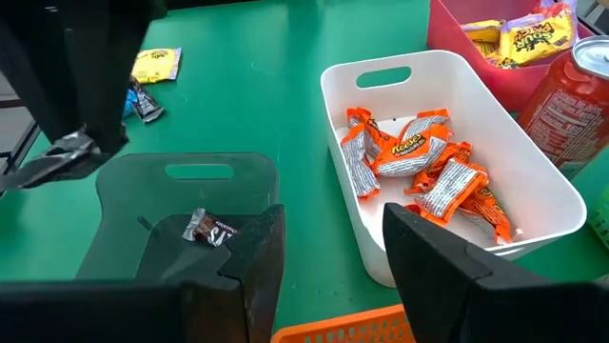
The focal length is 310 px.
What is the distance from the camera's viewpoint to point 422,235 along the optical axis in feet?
0.258

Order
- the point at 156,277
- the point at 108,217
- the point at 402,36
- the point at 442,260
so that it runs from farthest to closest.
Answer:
the point at 402,36
the point at 156,277
the point at 108,217
the point at 442,260

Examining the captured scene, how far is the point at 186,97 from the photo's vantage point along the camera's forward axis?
406mm

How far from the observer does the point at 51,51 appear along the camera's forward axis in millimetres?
135

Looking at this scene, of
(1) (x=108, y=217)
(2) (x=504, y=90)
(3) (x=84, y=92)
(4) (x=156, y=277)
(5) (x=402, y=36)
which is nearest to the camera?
(3) (x=84, y=92)

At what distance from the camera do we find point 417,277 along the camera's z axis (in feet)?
0.266

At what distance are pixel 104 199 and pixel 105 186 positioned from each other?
0.010 metres

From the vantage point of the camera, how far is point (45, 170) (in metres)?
0.114

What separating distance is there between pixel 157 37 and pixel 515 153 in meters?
0.527

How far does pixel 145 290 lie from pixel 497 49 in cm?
48.6

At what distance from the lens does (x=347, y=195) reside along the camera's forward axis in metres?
0.268

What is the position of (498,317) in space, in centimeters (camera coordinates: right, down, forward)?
(3.3, 2.5, 5.2)

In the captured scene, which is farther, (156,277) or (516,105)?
(516,105)

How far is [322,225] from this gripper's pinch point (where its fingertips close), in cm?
17.7

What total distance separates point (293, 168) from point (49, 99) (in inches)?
8.69

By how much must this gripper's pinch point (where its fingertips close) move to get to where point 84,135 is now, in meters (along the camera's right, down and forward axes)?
(-0.106, -0.034, 0.025)

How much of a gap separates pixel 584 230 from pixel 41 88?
38.6 cm

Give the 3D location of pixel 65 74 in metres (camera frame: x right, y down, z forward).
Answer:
(-0.108, -0.043, 0.139)

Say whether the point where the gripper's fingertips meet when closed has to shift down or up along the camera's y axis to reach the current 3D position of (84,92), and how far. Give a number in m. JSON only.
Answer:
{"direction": "up", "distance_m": 0.052}

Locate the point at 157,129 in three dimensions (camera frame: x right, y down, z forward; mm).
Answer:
(-176, -50, 373)

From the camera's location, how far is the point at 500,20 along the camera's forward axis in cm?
42.3

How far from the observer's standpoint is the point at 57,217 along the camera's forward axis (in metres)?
0.305

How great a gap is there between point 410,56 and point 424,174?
0.115m

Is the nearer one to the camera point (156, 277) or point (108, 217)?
point (108, 217)

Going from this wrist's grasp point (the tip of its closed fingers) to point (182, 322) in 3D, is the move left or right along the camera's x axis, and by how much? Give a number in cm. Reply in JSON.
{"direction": "left", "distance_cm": 2.5}

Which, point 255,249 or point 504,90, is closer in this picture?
point 255,249

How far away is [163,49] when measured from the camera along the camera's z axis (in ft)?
1.523
